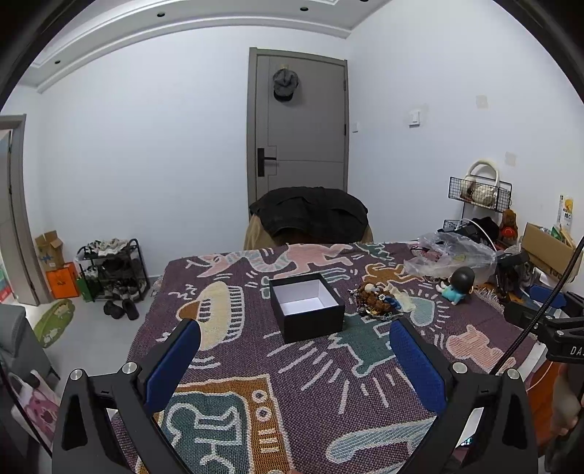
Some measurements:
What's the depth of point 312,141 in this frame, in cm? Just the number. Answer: 173.3
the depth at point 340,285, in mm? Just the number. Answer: 522
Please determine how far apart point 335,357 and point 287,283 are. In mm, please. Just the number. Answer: 175
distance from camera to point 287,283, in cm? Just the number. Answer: 43.9
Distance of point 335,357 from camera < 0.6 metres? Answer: Yes.
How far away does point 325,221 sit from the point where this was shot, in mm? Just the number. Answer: 889
